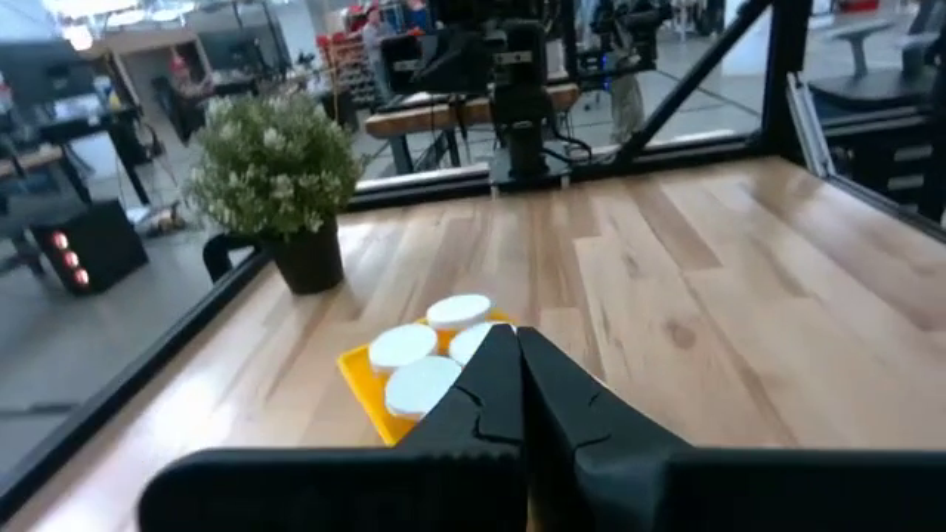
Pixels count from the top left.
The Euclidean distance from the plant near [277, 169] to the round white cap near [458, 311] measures 25 cm.
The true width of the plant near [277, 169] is 15 cm.
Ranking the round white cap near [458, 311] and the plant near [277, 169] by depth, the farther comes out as the plant.
